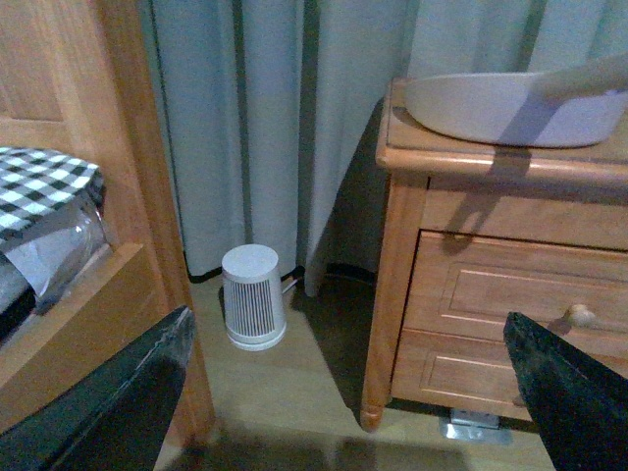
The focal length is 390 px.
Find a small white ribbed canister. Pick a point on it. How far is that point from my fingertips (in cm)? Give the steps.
Where the fingertips would meet: pixel (347, 323), depth ≈ 10.2 cm
Small white ribbed canister: pixel (254, 298), depth ≈ 77.4 cm
Forward = object depth - fingertip depth = 77.4 - 10.2 = 67.2 cm
Right of the fingertips ≈ -12.5 cm
Down from the fingertips ≈ 9.3 cm
Distance = sqrt(forward^2 + right^2 + down^2) = sqrt(67.2^2 + (-12.5)^2 + 9.3^2) = 69.0 cm
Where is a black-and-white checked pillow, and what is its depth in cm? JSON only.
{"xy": [44, 183], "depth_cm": 32.2}
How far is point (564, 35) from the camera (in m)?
0.587
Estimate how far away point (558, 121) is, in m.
0.366
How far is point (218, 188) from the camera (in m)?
0.846
